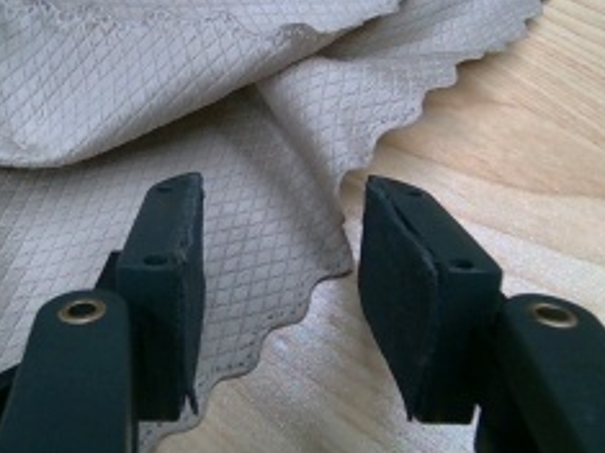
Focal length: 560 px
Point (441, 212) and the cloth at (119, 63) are 60 millimetres apart.
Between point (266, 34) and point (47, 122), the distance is 43 millimetres.
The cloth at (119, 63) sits 96 millimetres from the camera.
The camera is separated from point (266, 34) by 98 millimetres.
